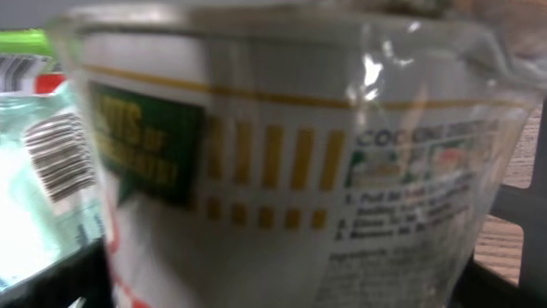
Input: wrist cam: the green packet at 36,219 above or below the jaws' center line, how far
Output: Up: 14 mm
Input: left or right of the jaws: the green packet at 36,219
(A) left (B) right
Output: A
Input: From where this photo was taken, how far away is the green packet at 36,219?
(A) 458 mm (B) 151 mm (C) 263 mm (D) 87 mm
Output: D
